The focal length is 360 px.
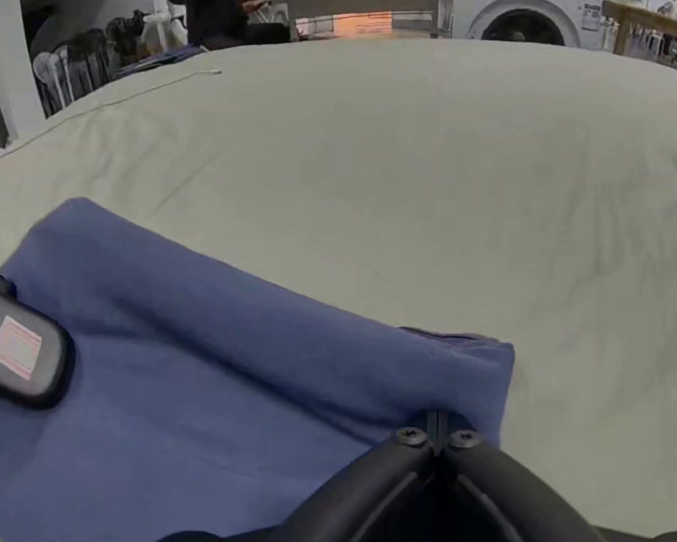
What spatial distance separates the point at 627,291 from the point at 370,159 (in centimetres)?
20.1

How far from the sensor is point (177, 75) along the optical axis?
0.716 metres

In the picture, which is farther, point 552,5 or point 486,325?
point 552,5

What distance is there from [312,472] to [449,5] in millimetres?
1545

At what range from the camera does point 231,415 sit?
129mm

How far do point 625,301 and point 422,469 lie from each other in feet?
0.448

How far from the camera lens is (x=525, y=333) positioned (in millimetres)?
140

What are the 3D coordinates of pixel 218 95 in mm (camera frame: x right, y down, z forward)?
(-193, -254, 488)

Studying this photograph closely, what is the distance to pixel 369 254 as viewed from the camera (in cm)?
19.2

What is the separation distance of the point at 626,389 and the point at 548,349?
0.040 metres

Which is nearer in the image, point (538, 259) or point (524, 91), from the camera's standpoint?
point (538, 259)

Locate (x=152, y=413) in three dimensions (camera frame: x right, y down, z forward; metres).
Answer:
(-0.079, 0.057, 0.131)

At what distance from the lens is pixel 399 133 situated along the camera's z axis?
11.54 inches

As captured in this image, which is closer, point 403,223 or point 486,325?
point 486,325

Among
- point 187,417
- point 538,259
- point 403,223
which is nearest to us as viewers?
point 187,417

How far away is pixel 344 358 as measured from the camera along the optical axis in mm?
120

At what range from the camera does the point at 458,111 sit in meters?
0.320

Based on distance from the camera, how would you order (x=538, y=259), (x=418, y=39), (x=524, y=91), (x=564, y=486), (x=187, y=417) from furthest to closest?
(x=418, y=39) > (x=524, y=91) > (x=538, y=259) > (x=187, y=417) > (x=564, y=486)

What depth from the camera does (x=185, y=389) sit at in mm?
137

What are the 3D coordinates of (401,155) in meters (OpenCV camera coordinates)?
(0.046, -0.089, 0.264)

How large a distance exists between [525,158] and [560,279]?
0.129 metres

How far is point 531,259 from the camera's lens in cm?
16.7

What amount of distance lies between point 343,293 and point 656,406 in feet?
0.505
